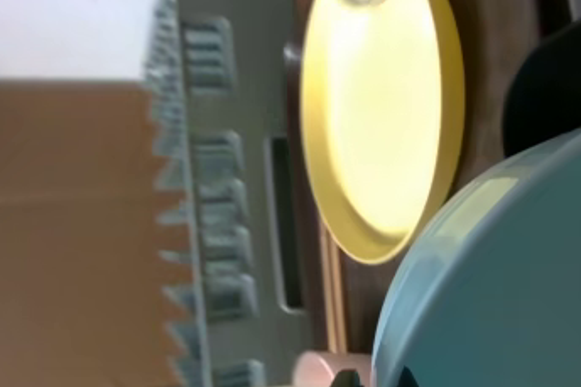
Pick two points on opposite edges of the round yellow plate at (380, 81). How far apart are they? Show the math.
Real size ≈ 14.6 cm
Edges: (382, 4), (382, 261)
Size in the image = 261 − 4 = 257 px
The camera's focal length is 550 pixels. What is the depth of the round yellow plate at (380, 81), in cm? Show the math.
Distance from the camera = focal length × real size ÷ size in the image = 550 × 14.6 ÷ 257 = 31.2 cm
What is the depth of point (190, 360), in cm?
76.5
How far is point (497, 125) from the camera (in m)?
0.241
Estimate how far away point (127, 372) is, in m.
0.990
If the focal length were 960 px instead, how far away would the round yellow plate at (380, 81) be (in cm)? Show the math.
Distance from the camera = focal length × real size ÷ size in the image = 960 × 14.6 ÷ 257 = 54.5 cm
